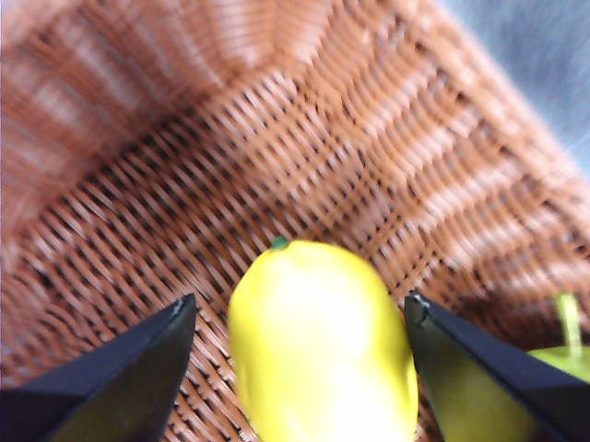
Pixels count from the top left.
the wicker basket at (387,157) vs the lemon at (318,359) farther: wicker basket
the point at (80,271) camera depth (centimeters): 16.9
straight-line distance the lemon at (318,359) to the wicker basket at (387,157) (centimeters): 9.2
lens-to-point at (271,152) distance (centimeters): 18.1
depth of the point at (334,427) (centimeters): 10.9
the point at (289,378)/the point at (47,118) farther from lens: point at (47,118)
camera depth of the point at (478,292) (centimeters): 17.1
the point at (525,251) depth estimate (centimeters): 14.9
